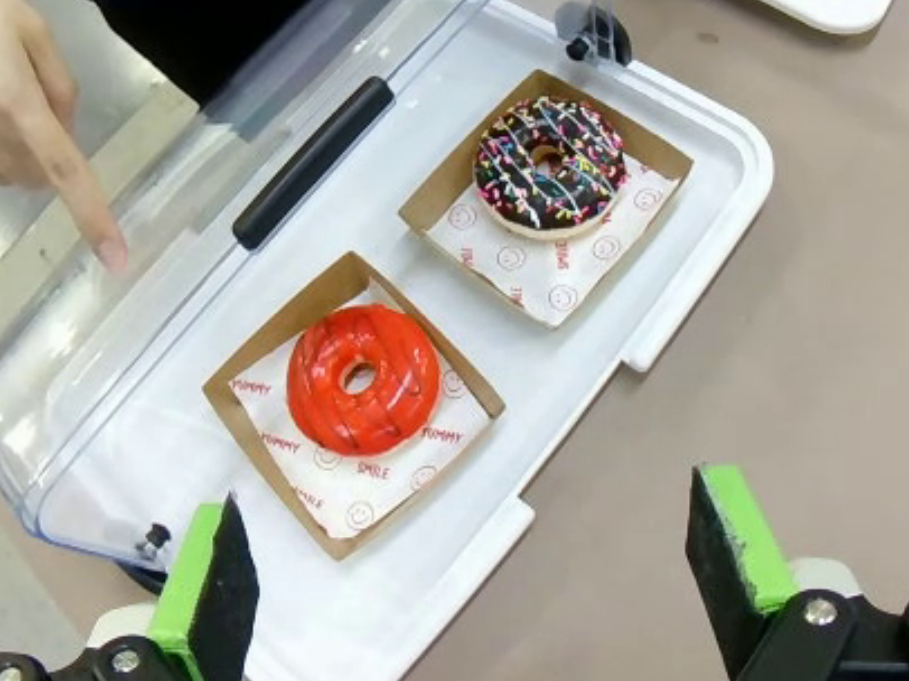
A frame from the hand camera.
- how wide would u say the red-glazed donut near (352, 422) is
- 8.7 centimetres.
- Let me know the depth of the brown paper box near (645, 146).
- 50.3 centimetres.
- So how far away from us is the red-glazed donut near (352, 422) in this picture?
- 44.6 centimetres.
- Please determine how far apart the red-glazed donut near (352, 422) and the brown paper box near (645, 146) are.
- 24.9 centimetres.
